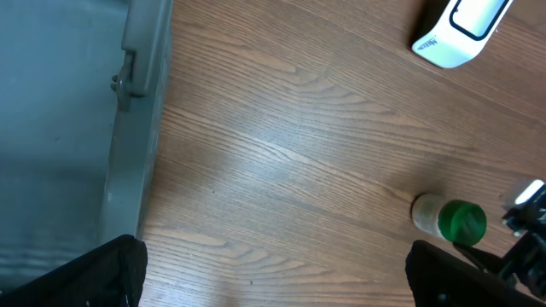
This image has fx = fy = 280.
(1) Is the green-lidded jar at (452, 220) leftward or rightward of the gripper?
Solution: Right, as far as I can tell.
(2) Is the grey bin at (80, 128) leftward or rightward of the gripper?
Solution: Left, as far as I can tell.
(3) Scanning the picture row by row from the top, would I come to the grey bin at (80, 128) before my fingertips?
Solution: Yes.
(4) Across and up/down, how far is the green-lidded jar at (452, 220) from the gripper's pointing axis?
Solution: Move the gripper 25.9 cm right and 19.0 cm down.
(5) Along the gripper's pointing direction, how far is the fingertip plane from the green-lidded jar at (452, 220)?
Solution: Around 24.6 cm to go.
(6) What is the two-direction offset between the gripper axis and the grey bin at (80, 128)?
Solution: Aligning the claw with the grey bin at (80, 128) in the gripper frame takes 25.3 cm left and 5.5 cm down.
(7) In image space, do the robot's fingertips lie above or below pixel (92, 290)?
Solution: The robot's fingertips appear above pixel (92, 290) in the picture.
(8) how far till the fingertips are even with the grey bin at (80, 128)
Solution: That'd be 26.6 cm.
